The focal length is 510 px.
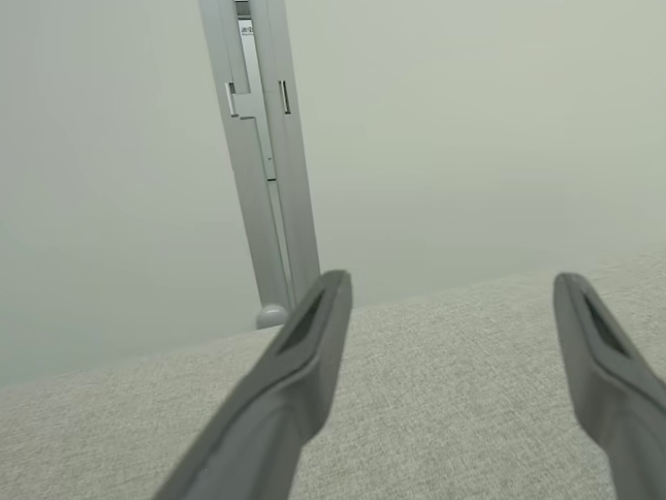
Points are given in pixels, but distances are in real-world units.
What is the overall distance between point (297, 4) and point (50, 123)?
274 mm

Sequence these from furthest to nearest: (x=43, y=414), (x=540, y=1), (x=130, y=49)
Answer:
(x=540, y=1)
(x=130, y=49)
(x=43, y=414)

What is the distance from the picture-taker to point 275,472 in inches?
2.78

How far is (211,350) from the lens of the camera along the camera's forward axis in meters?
0.33

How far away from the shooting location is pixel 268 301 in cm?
66.1

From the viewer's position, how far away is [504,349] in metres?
0.26

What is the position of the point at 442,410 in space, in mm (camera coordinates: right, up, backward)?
(49, -72, -218)

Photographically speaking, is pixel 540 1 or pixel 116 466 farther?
pixel 540 1

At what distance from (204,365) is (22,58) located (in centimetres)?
39.7

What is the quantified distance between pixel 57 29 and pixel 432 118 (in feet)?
1.29

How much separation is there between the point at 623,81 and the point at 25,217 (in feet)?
2.48

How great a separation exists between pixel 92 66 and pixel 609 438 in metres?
0.58

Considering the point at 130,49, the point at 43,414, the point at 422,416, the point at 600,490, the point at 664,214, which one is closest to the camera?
the point at 600,490

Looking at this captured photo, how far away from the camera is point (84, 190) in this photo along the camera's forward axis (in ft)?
1.89

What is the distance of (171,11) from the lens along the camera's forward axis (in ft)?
1.77

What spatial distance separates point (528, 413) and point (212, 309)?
1.630 feet

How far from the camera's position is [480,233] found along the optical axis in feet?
2.26

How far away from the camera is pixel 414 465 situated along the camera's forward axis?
7.50 inches

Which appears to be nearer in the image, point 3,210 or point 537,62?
point 3,210

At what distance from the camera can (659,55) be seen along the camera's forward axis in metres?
0.66

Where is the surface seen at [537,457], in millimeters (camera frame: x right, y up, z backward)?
(78, -81, -182)

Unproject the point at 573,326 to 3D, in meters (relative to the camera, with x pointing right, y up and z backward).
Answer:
(0.044, -0.014, -0.086)
